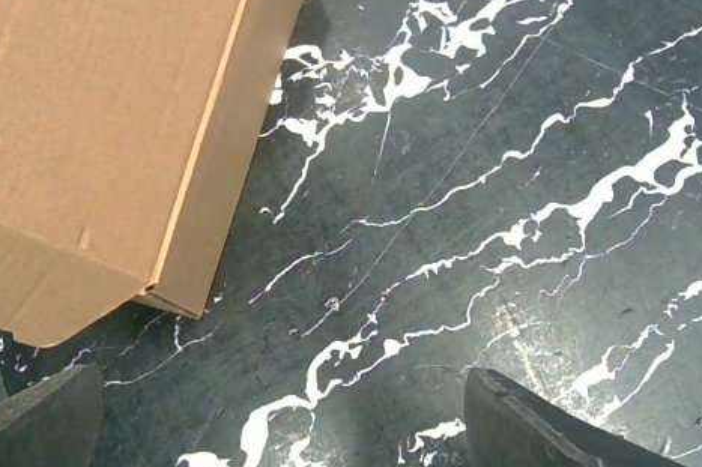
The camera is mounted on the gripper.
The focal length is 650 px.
Is the gripper to the left of the box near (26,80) in the image? True or false? false
What's the depth to the box? Roughly 8.2 inches.
